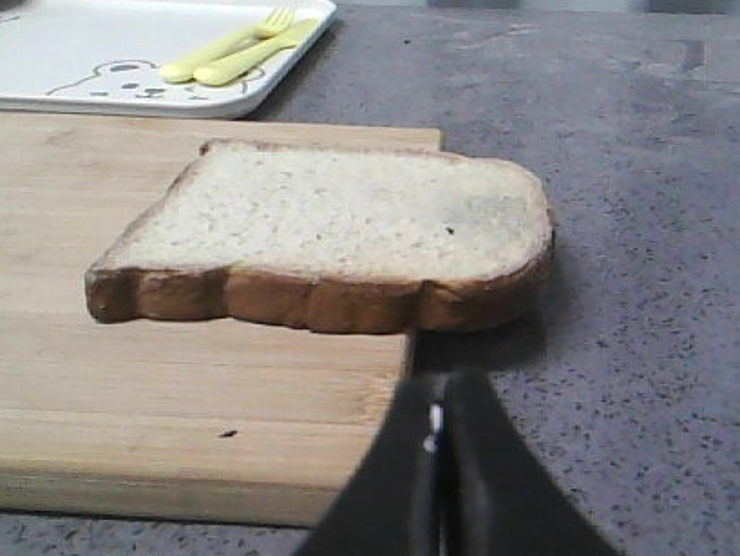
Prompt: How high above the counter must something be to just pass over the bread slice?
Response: 1.3 inches

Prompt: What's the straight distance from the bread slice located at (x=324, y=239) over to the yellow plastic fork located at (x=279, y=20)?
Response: 15.5 inches

